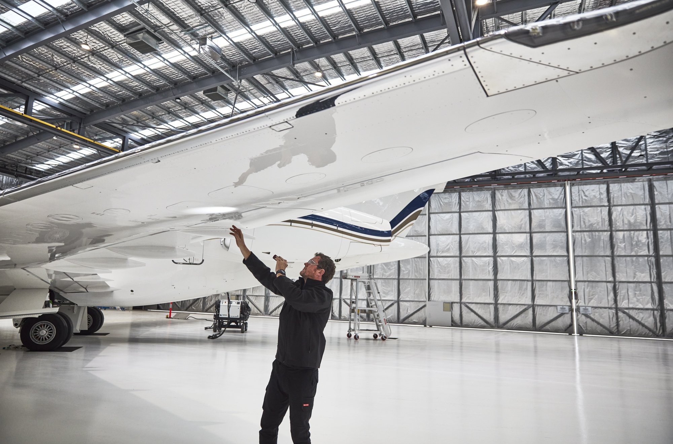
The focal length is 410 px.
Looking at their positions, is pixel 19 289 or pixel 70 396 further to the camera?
pixel 19 289

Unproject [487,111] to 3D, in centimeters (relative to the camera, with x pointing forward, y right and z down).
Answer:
(258, 96, -70)

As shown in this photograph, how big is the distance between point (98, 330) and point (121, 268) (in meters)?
7.88

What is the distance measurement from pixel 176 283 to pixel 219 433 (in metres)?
7.26

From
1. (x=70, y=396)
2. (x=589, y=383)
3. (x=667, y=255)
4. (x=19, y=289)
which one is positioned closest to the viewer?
(x=70, y=396)

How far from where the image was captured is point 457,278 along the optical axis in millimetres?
26844

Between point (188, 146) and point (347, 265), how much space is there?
9425mm

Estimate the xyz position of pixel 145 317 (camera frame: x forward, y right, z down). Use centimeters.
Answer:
(2694, -1266, 632)

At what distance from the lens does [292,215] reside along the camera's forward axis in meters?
4.94

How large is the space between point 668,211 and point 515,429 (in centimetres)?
2498

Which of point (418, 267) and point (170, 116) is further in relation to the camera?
point (418, 267)

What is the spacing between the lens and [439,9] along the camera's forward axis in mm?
11477

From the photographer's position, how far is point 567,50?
2051 millimetres

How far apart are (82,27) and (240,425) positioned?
11.5m

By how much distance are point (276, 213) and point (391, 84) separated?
268 centimetres

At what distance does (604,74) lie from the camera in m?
2.17

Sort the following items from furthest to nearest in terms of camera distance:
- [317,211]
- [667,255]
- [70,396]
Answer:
[667,255] → [70,396] → [317,211]

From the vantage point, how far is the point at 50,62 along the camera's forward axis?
14227 millimetres

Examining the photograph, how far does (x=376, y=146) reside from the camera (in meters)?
3.08

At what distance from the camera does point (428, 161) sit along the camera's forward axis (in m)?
3.38

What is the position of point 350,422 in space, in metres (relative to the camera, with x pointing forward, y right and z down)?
(5.05, 0.17, 2.50)

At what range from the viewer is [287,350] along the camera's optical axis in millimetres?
3512

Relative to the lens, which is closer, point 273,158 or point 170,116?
point 273,158
